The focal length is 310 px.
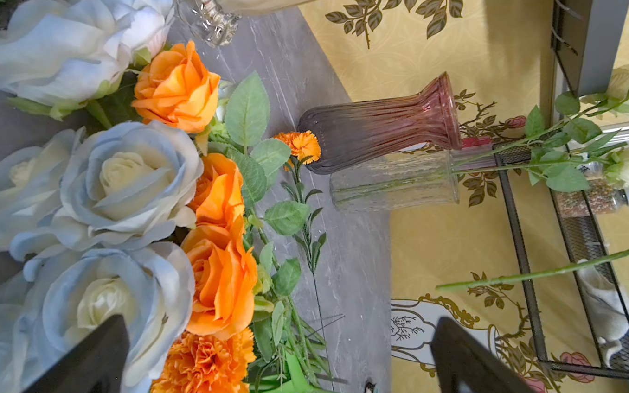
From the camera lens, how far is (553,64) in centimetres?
66.4

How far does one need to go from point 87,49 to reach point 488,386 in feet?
0.667

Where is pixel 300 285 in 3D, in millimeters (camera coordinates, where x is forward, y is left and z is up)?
(447, 23, -113)

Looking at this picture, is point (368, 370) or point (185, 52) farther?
point (368, 370)

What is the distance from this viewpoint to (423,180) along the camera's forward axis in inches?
20.36

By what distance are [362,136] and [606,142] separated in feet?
1.116

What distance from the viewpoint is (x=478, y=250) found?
2.746ft

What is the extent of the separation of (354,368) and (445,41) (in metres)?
0.601

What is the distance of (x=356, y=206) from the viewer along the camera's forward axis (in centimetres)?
57.5

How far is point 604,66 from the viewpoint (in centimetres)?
47.2

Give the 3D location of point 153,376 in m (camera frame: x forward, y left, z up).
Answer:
(0.156, 0.081, -0.083)

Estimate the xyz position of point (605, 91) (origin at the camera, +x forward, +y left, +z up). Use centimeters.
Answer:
(51.3, -43.3, 15.2)

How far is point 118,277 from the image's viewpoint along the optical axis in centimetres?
14.6

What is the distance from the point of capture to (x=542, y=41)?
0.623 meters

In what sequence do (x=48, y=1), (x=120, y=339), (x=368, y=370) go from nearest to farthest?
(x=120, y=339) < (x=48, y=1) < (x=368, y=370)

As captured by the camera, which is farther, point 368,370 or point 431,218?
point 431,218

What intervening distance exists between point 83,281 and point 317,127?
376mm

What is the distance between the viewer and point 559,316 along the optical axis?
71.9cm

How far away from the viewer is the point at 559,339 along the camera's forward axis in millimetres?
706

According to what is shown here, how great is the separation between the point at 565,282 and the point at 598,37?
19.07 inches

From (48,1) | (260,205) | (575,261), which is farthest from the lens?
(575,261)

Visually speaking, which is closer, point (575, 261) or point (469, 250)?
point (575, 261)

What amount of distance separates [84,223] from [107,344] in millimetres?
84
